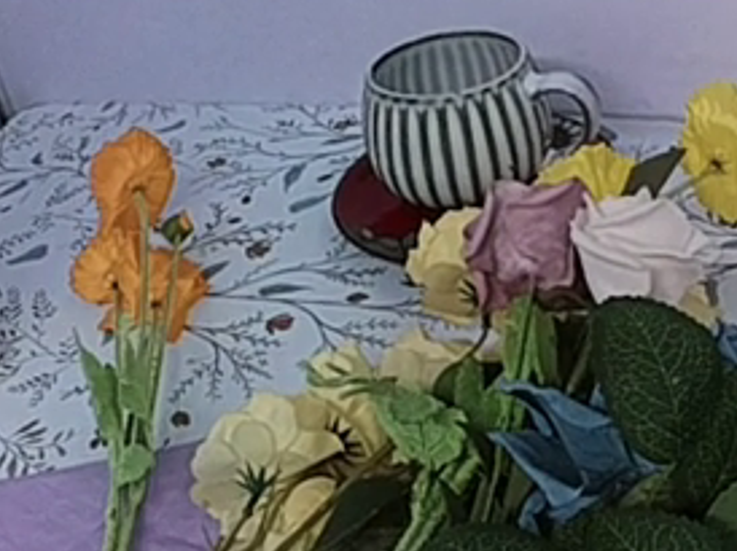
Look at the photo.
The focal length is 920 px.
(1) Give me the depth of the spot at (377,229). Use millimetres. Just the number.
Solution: 487
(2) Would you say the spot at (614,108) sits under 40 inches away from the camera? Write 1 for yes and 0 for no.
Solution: 1
